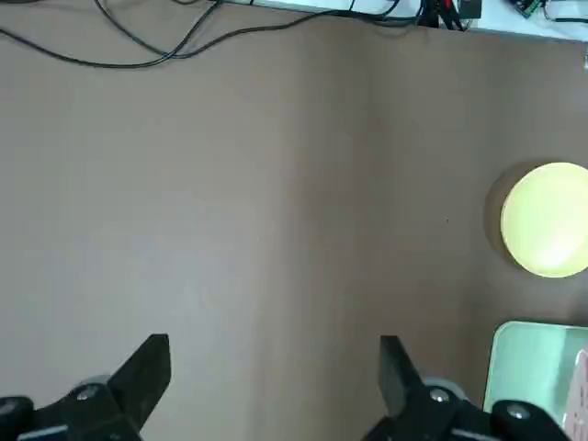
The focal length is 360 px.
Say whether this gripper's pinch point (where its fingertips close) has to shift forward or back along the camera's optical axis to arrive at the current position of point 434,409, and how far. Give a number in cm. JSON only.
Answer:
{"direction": "back", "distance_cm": 6.6}

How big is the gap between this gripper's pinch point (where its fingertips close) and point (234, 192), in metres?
0.417

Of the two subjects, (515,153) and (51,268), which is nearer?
(51,268)

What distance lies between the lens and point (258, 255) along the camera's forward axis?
55.9 centimetres

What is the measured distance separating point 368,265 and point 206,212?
0.269 meters

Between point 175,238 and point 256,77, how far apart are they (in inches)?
10.88

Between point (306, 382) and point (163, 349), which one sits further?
point (306, 382)

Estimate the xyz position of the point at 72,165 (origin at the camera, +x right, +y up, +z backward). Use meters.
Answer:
(-0.337, 0.090, -0.533)

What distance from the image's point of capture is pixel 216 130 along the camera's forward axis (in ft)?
1.785

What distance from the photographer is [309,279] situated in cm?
56.6

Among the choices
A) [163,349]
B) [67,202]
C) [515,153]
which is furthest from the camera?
[515,153]

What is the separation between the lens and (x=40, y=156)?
52.9 centimetres

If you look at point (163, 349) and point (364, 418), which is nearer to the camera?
point (163, 349)

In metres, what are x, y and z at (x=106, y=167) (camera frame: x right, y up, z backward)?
(-0.287, 0.088, -0.536)

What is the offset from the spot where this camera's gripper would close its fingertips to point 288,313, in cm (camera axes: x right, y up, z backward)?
(-0.4, -8.9, -41.1)

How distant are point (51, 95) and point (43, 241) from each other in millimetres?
219

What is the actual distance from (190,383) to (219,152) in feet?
1.206

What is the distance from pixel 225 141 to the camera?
0.546 meters

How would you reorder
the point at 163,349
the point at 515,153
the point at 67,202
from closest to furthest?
the point at 163,349
the point at 67,202
the point at 515,153

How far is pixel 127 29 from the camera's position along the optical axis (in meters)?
0.527

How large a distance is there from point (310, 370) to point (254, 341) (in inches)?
4.06

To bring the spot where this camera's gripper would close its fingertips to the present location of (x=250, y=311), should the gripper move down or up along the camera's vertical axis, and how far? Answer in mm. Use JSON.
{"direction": "down", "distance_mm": 86}

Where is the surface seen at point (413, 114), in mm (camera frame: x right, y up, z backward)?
(187, 176, -563)

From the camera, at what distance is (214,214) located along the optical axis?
55.1 centimetres

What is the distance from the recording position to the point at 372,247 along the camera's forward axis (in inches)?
22.45

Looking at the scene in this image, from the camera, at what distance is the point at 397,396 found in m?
0.112

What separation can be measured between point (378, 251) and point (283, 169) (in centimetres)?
19.9
